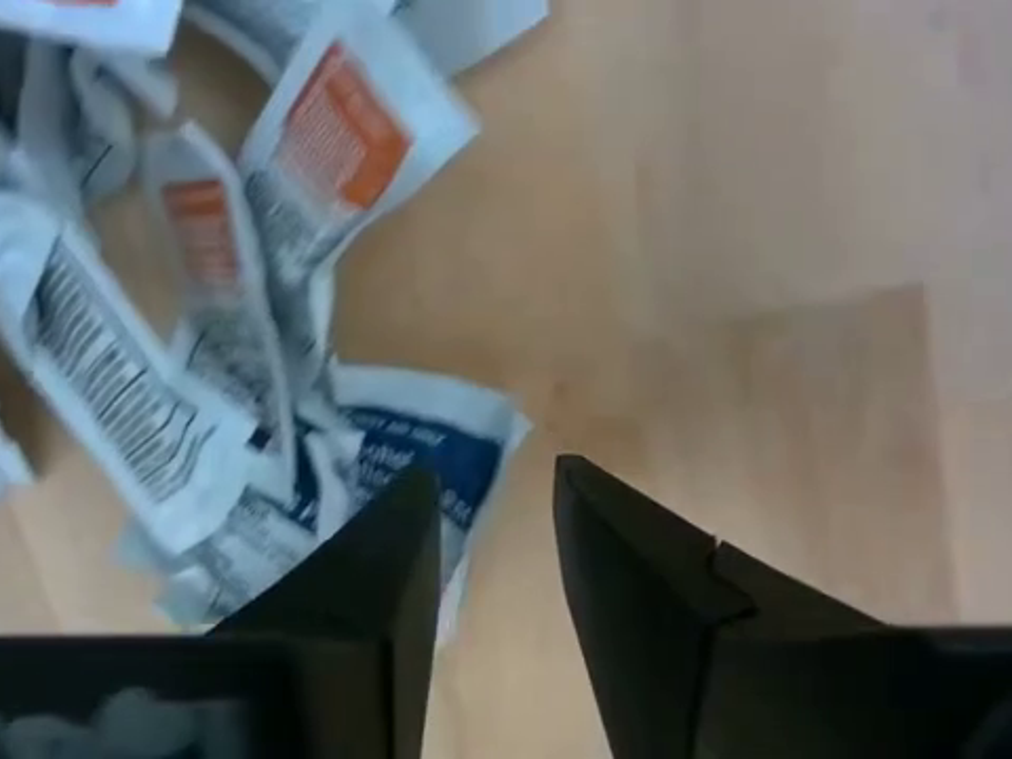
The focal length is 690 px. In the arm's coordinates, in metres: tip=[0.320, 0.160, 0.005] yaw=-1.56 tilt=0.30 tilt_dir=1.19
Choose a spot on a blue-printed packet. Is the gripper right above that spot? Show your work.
Blue-printed packet: pixel (407, 448)
Where the gripper would land: (525, 464)
Offset right in the picture ≈ -0.020 m
Offset up in the picture ≈ 0.003 m
Picture right, in the arm's axes = (cos(yaw), sin(yaw)) = (cos(-1.56), sin(-1.56)) = (0.011, -1.000)
Picture up, in the arm's axes = (-sin(yaw), cos(yaw)) = (1.000, 0.011)
Move = offset right × picture right + offset up × picture up = -0.020 × (0.011, -1.000) + 0.003 × (1.000, 0.011) = (0.003, 0.020) m
Target = tip + move = (0.320, 0.160) + (0.003, 0.020) = (0.323, 0.180) m
Distance to move = √(0.003² + 0.020²) = 0.02022 m
Lined up (within 0.02 m)? 0.02022 ≥ 0.02, so no
